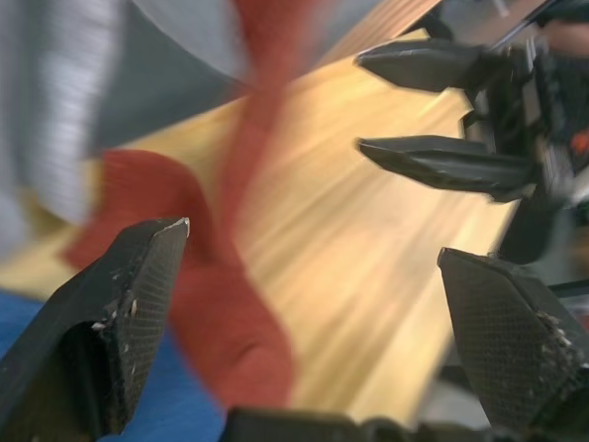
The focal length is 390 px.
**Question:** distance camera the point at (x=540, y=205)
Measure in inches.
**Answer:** 6 in

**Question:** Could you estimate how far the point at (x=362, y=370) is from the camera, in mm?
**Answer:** 305 mm

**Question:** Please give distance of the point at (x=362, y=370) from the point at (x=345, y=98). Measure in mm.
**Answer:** 285 mm

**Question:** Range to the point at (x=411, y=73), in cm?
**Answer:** 19 cm

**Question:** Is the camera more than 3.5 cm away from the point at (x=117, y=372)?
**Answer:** yes

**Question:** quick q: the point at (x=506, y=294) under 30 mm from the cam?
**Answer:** no

